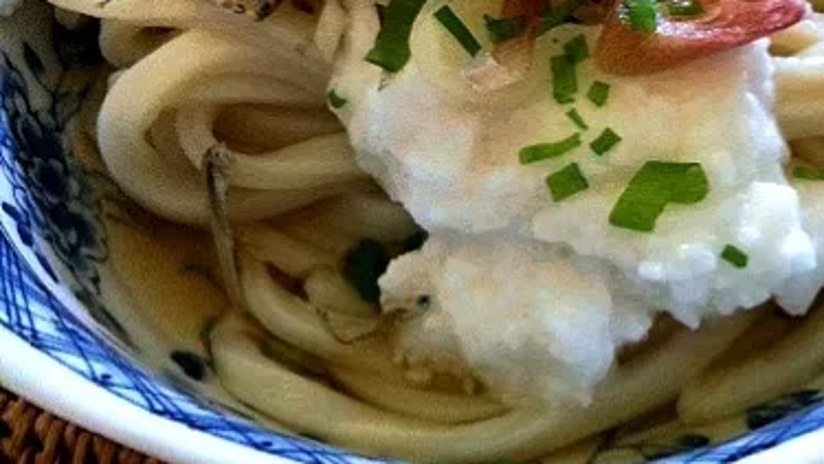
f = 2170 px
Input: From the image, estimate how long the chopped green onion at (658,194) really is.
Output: It comes to about 14 millimeters.
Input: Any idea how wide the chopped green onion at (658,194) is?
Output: Looks like 6 millimeters.
